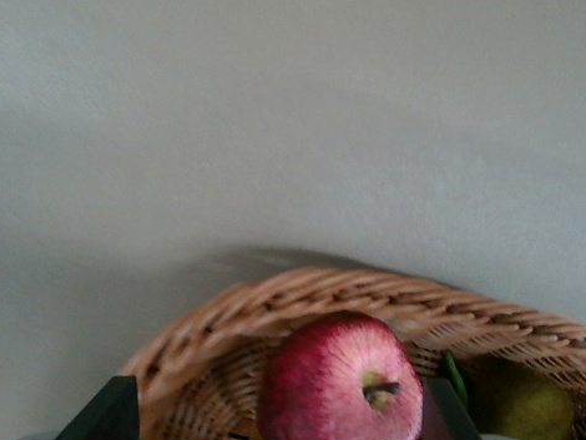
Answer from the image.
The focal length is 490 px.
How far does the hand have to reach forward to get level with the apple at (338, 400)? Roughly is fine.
~27 millimetres.
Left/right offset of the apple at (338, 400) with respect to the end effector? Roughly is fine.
Right: 21 millimetres.
